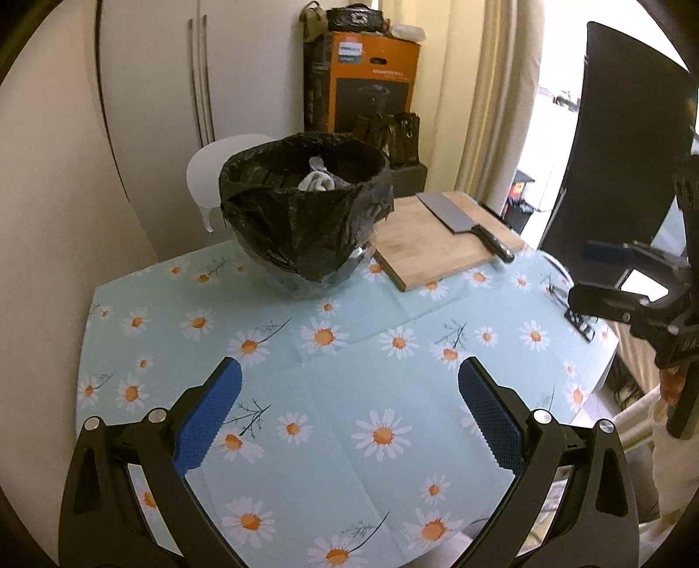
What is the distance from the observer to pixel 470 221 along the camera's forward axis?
1.816 ft

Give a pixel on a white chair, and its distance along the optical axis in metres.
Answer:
[209, 175], 0.873 metres

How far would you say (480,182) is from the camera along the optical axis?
89.4cm

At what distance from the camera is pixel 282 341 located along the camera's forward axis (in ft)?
1.16

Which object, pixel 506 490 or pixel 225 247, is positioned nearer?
pixel 506 490

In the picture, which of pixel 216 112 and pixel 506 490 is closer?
pixel 506 490

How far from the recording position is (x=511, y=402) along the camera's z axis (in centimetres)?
7.4

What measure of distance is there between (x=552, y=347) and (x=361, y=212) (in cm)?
38.6

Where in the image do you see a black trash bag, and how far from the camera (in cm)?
[306, 219], 28.3 cm

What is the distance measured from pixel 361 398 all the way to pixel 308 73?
1384mm

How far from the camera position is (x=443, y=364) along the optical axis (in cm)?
33.9

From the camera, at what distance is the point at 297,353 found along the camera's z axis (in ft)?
1.13

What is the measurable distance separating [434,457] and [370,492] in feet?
0.27

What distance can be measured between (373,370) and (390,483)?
147 millimetres

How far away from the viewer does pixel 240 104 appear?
99.3 centimetres

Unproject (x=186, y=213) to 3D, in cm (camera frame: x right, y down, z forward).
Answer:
(-87.2, -38.1, 122.4)

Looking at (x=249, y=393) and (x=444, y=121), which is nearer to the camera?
(x=249, y=393)

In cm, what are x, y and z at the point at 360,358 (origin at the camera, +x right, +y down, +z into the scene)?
(1.5, 9.7, 34.4)

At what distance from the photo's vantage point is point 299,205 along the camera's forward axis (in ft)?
0.89
